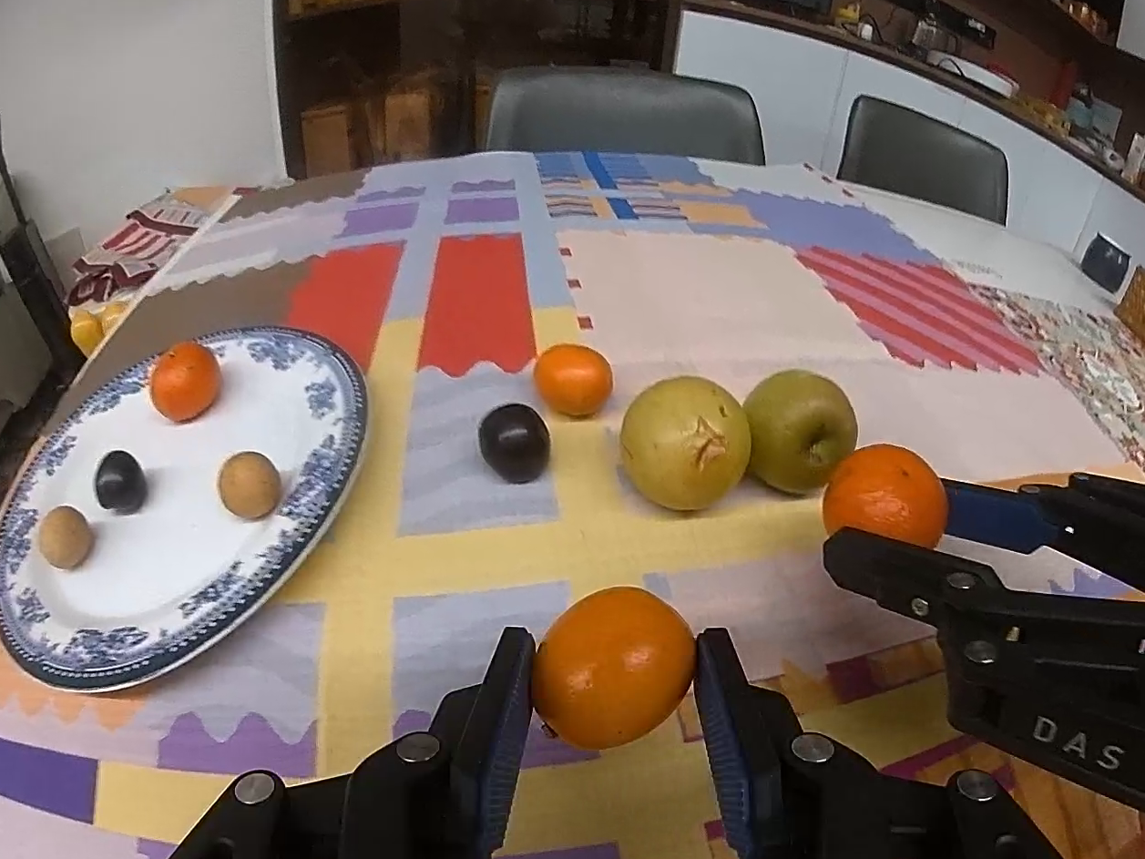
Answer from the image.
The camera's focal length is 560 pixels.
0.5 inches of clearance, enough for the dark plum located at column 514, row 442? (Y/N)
N
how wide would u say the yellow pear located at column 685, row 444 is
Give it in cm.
4.7 centimetres
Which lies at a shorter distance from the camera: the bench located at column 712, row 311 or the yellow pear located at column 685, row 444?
the yellow pear
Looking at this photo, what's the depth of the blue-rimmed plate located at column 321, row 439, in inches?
8.3 inches
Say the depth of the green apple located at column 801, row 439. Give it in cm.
20.1 centimetres
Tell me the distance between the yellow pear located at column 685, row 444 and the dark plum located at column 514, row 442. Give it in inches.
2.6 inches
